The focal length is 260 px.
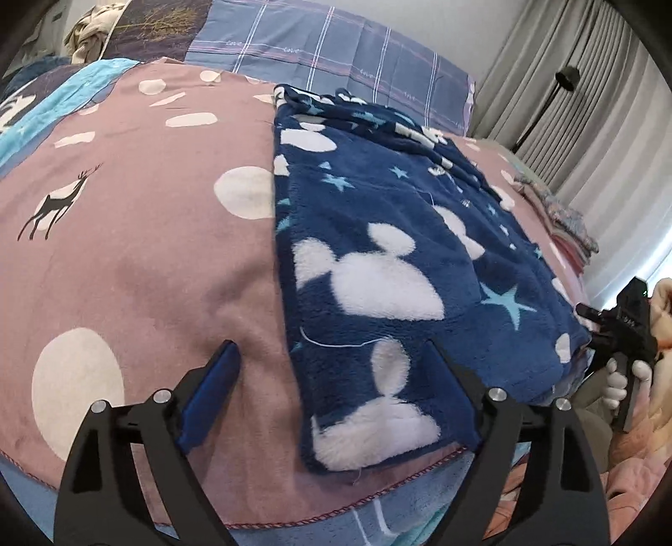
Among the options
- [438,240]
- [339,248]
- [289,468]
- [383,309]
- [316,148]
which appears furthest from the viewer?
[316,148]

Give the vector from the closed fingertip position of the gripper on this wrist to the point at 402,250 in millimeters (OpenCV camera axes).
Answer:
(42, -48, 19)

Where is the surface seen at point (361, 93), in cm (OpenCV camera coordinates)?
(12.6, -78.1, 92.2)

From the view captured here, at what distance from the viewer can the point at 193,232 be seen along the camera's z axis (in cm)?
14.1

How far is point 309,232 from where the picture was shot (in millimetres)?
145

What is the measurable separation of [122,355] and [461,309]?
7.00 inches

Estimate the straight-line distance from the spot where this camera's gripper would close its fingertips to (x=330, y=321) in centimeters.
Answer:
2.3

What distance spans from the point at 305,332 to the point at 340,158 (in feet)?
0.62

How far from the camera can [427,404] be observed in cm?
9.4

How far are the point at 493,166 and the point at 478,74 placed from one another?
1.05 meters

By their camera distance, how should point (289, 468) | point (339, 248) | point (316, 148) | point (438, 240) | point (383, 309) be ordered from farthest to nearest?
point (316, 148) → point (438, 240) → point (339, 248) → point (383, 309) → point (289, 468)

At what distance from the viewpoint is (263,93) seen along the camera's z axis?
1.304 feet

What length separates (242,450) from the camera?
83mm

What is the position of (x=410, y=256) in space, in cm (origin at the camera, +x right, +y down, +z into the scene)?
(4.6, -1.0, 14.8)

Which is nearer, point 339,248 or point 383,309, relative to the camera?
point 383,309

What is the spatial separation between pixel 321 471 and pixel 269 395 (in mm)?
41

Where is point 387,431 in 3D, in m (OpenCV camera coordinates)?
(0.021, 0.062, 0.086)

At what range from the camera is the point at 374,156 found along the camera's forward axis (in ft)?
0.91

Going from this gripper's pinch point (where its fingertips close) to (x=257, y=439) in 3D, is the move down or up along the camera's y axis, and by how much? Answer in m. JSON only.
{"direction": "down", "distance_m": 0.034}

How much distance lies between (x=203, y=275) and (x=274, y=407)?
7.7cm

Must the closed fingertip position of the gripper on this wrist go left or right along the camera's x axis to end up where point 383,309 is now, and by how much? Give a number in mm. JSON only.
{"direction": "right", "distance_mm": 24}

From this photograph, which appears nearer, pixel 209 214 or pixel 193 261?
pixel 193 261

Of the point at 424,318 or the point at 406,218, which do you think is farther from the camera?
the point at 406,218

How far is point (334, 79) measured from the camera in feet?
2.83

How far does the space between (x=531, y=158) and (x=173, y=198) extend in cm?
162.3

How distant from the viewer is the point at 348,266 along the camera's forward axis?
0.434 feet

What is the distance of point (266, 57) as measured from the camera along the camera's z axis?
0.74 metres
